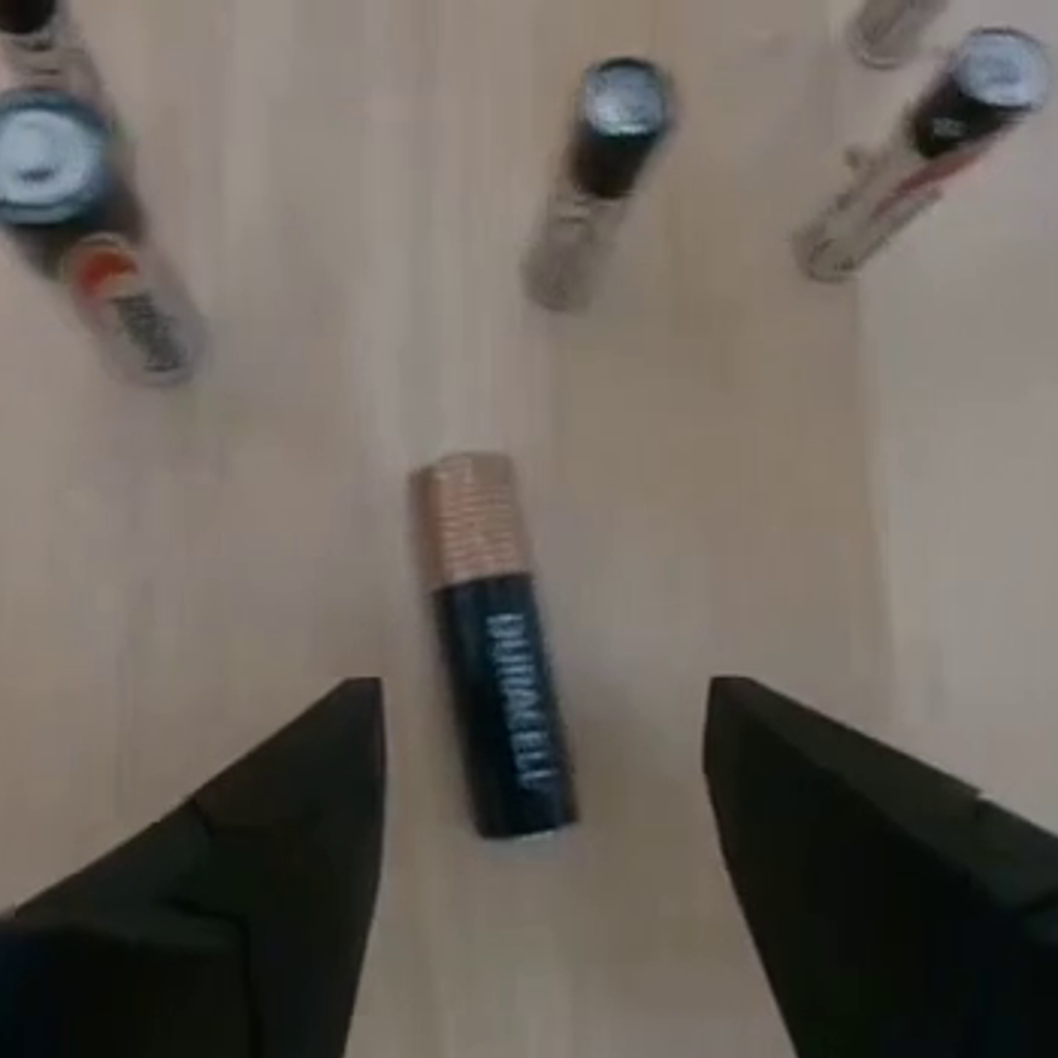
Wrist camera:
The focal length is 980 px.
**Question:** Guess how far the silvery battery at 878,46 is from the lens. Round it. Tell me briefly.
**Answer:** Approximately 14 cm.

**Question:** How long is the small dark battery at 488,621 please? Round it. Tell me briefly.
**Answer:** Around 5 cm long.

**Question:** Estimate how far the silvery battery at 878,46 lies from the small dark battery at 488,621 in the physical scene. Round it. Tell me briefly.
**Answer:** approx 10 cm

